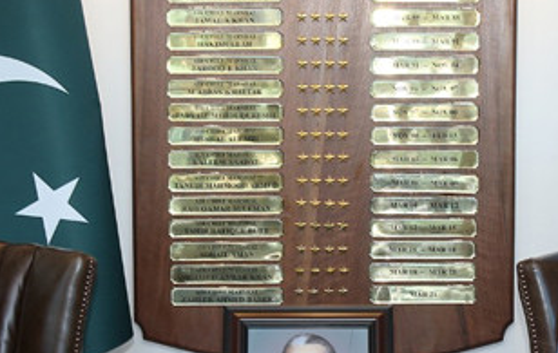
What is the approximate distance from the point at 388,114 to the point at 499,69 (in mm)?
314

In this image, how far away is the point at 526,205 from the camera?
12.3 ft

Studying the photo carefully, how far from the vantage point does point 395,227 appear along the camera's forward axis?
369 cm

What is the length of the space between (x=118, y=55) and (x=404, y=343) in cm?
109

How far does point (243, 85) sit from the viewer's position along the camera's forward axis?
3.70 meters

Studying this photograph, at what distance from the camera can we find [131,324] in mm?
3602

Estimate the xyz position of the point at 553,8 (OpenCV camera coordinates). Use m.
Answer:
(0.73, -0.45, 3.74)

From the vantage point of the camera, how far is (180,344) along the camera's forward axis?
3.72 meters

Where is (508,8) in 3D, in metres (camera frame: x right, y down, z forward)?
(0.60, -0.44, 3.67)

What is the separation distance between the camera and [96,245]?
3.48 m

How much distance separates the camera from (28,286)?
10.3 feet

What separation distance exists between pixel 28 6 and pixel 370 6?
89 centimetres

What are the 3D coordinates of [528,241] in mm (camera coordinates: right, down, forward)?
(677, 177, 3761)

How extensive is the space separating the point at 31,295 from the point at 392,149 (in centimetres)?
109

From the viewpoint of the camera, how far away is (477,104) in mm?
3687

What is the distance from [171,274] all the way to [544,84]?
44.3 inches

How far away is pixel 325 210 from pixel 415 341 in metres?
0.43

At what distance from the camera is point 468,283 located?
3.71 m
